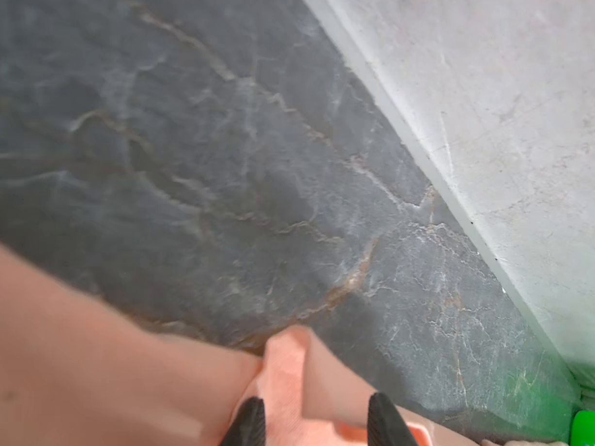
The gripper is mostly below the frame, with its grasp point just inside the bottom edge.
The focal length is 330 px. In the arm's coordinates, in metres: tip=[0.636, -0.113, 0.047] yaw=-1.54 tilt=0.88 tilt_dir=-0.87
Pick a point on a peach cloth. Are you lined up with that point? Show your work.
Peach cloth: pixel (38, 420)
Where the gripper would land if lowered vertically: (272, 398)
Offset right in the image ≈ -0.061 m
Offset up in the image ≈ 0.015 m, ignoring height (the point only appears below the landing spot because of the viewpoint)
Image right, in the arm's axes = (cos(yaw), sin(yaw)) = (cos(-1.54), sin(-1.54)) = (0.031, -1.000)
Image up, in the arm's axes = (-sin(yaw), cos(yaw)) = (1.000, 0.031)
Move = offset right × image right + offset up × image up = -0.061 × (0.031, -1.000) + 0.015 × (1.000, 0.031) = (0.013, 0.061) m
Goal = tip + move = (0.636, -0.113) + (0.013, 0.061) = (0.649, -0.052) m
Length of the move = √(0.013² + 0.061²) = 0.062 m
Lined up (within 0.02 m)? 0.062 ≥ 0.02, so no
